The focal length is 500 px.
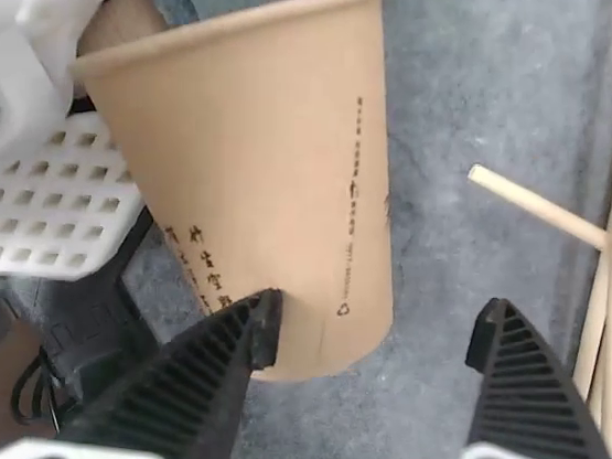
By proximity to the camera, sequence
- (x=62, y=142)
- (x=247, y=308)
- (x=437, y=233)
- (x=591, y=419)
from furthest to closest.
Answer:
(x=437, y=233), (x=62, y=142), (x=247, y=308), (x=591, y=419)

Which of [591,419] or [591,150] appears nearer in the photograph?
[591,419]

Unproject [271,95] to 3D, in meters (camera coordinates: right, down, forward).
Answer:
(-0.007, -0.029, 0.108)

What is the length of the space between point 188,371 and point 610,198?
5.72 inches

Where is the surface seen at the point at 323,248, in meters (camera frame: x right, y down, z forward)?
(0.005, 0.005, 0.130)

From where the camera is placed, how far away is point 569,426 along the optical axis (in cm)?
8.3

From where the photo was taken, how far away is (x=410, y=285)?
0.175m

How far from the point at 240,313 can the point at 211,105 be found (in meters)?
0.048

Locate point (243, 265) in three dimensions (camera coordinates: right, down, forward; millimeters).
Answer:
(-17, 9, 132)

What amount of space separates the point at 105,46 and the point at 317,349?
0.374 ft

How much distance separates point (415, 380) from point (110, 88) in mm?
143

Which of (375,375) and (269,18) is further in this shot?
(375,375)

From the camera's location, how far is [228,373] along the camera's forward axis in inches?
3.95

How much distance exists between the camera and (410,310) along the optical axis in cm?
17.8

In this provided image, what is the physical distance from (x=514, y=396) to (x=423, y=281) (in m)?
0.085

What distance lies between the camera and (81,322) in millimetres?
181

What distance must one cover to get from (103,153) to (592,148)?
0.153 metres

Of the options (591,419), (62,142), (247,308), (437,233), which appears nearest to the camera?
(591,419)

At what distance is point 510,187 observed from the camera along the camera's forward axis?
0.155 m

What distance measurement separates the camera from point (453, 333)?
0.181m

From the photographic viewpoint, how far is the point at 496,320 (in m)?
0.113

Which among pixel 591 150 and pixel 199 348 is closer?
pixel 199 348

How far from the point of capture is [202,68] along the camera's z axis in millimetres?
103
